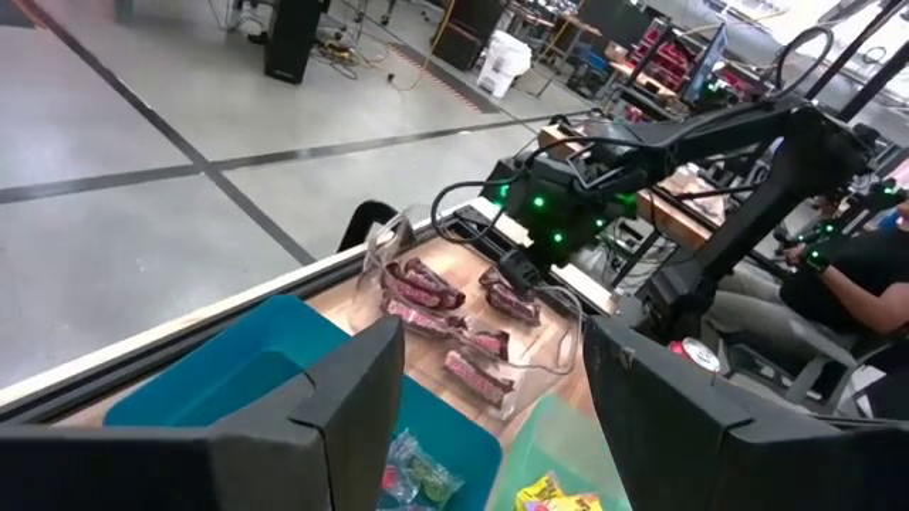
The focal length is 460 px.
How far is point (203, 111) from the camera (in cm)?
242.7
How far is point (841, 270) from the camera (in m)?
1.628
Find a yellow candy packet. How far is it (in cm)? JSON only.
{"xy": [544, 490], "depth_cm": 46.2}
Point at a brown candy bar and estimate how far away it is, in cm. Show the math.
Position in the image: (485, 383)
Opposite edges: (445, 362), (505, 394)
Apparent span = √((505 − 445)² + (394 − 362)²) = 68 px
Real span ≈ 8.2 cm
Depth = focal length × real span / apparent span = 460 × 8.2 / 68 = 55.5 cm
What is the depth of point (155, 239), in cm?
162.3
